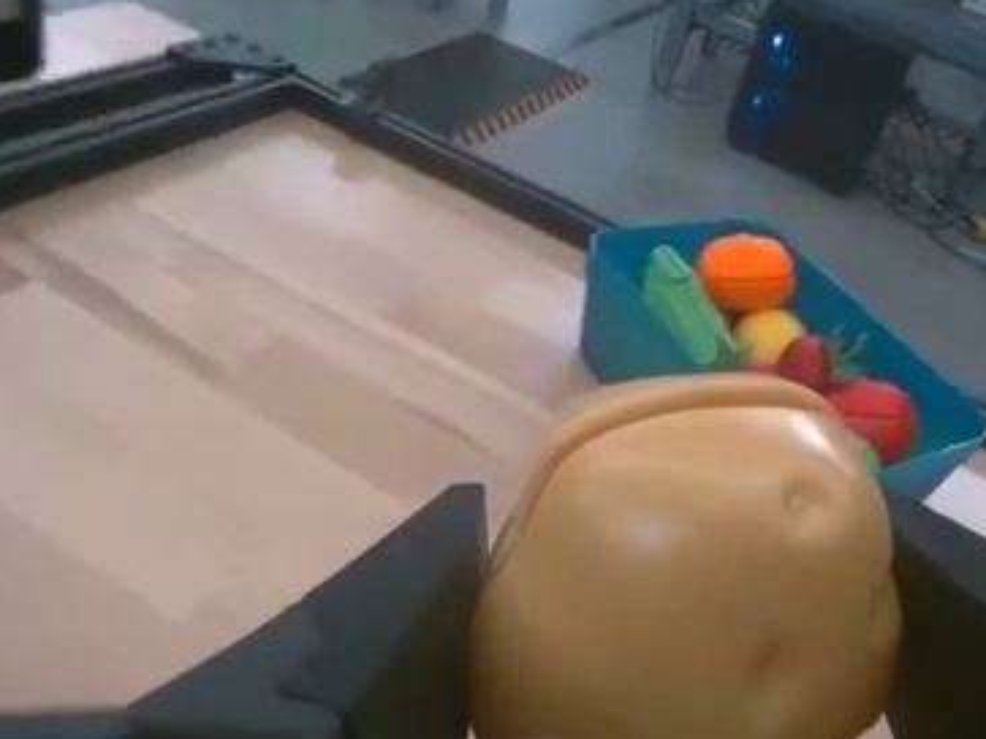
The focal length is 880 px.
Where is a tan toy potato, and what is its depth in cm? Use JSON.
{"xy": [688, 623], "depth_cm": 7.9}
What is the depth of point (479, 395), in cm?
44.0
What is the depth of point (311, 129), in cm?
60.8
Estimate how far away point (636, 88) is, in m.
3.170
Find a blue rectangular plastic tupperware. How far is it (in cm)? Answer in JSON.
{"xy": [634, 349], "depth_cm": 43.9}
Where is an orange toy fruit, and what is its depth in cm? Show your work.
Position in the image: (748, 262)
Opposite edges: (699, 273), (794, 273)
Apparent size = 794 - 699 = 95 px
Physical size ~ 5.2 cm
Depth = focal length * physical size / apparent size = 880 * 5.2 / 95 = 48.2 cm
